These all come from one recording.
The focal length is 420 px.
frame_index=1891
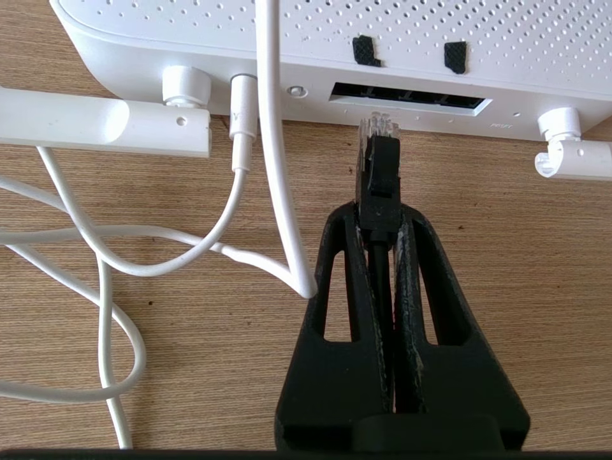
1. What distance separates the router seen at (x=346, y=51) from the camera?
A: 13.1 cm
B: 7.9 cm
A
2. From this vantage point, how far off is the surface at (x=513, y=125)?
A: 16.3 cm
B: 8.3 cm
A
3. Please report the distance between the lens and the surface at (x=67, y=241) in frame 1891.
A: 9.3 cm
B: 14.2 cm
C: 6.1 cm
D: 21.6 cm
B
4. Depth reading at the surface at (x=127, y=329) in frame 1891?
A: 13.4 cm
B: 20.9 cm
A
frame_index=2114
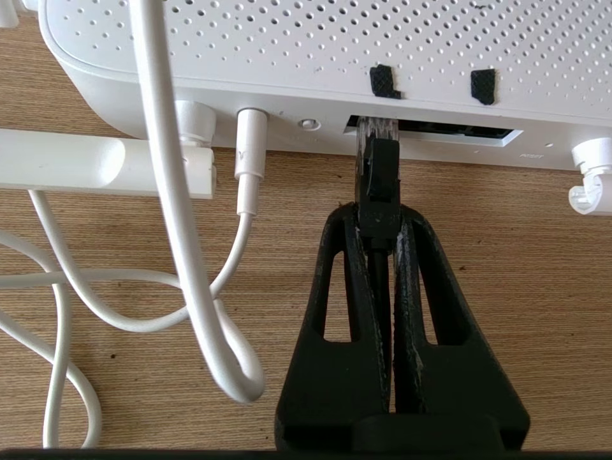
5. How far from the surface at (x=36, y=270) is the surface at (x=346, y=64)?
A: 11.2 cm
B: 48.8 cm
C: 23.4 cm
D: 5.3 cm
A
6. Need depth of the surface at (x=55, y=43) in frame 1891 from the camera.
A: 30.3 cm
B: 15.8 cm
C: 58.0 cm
B
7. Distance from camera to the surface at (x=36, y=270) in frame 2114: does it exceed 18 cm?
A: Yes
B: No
B
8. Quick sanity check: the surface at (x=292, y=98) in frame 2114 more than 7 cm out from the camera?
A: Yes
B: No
A
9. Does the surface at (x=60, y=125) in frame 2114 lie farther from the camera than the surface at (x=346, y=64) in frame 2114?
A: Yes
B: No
A
